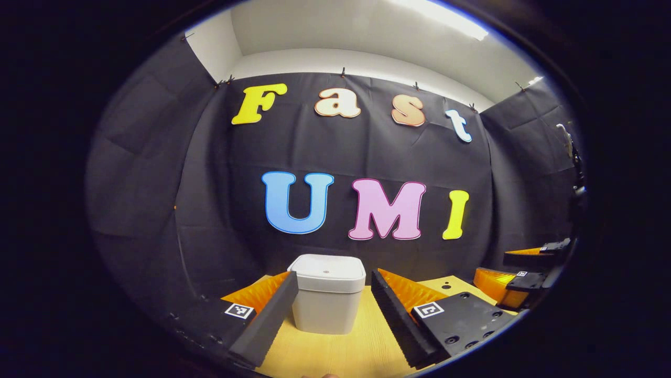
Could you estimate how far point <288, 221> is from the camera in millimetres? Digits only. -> 741
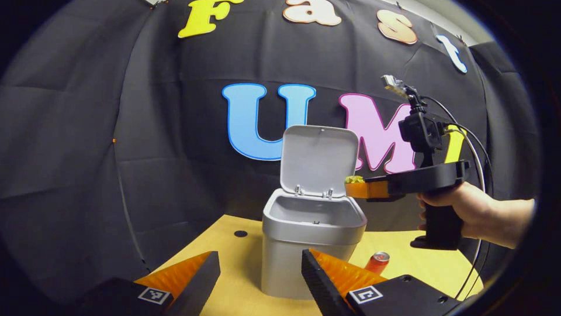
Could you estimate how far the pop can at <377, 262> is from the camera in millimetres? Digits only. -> 406
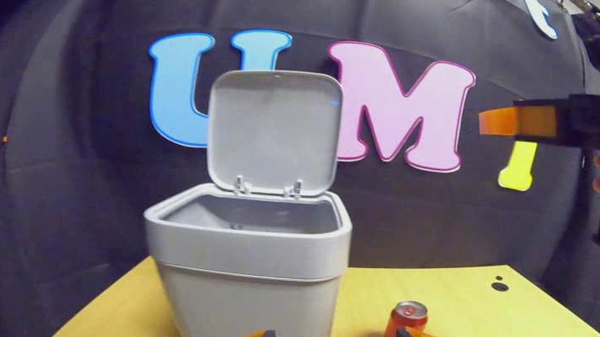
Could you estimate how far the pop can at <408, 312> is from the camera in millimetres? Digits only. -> 334
